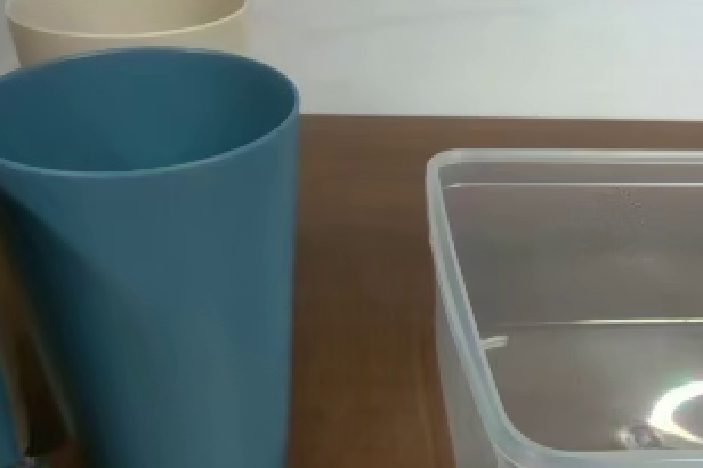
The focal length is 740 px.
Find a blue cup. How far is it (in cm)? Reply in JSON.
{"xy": [133, 140], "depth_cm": 25.0}
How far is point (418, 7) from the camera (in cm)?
57.8
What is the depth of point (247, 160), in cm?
18.4
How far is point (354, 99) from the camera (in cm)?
61.3
